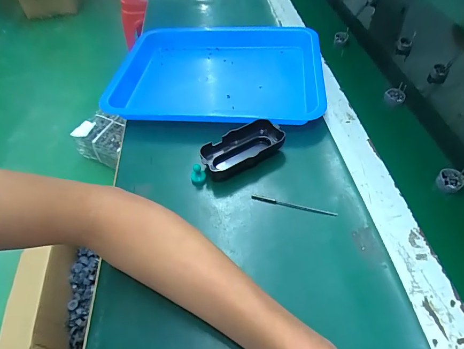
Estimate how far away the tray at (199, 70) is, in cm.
51.5
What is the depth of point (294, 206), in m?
0.36
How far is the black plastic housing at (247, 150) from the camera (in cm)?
40.5
